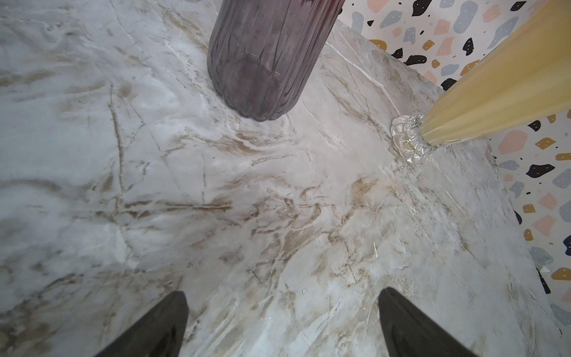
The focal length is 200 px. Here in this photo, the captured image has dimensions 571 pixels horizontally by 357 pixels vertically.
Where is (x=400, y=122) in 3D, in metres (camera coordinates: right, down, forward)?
(0.197, -0.099, 0.332)

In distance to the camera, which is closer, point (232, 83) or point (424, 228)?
point (232, 83)

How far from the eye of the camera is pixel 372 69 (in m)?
0.38

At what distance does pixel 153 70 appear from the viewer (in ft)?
0.62

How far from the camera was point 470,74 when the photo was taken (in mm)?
257

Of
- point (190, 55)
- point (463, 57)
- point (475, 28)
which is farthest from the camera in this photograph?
point (463, 57)

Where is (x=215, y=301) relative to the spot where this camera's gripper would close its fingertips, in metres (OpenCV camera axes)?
(-0.051, 0.033, 0.059)

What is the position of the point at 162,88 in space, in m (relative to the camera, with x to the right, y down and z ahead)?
(-0.112, -0.086, 0.188)

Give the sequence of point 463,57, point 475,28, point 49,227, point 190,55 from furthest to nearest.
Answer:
point 463,57 → point 475,28 → point 190,55 → point 49,227

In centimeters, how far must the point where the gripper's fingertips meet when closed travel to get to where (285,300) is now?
9.3

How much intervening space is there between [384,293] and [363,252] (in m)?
0.15

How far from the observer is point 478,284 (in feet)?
1.03

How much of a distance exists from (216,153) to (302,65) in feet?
0.35

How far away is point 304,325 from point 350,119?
25.5 cm

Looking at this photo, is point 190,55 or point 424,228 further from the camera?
point 424,228

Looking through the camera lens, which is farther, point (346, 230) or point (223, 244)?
point (346, 230)

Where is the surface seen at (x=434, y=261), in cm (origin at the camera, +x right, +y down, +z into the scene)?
(21.6, 10.0, 28.3)

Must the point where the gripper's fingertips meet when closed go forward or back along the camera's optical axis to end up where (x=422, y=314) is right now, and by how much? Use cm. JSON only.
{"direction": "back", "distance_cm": 2.2}

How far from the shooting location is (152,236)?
0.15 m

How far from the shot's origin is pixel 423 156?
0.32 meters

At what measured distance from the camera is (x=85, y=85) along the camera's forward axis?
161mm

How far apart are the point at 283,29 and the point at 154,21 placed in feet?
0.50

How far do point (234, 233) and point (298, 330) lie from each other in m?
0.10

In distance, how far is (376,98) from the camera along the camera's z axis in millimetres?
349

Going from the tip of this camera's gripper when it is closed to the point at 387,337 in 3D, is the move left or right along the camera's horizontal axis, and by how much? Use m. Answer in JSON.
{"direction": "right", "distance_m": 0.046}

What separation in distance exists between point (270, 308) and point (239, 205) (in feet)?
0.28

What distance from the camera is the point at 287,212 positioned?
205mm
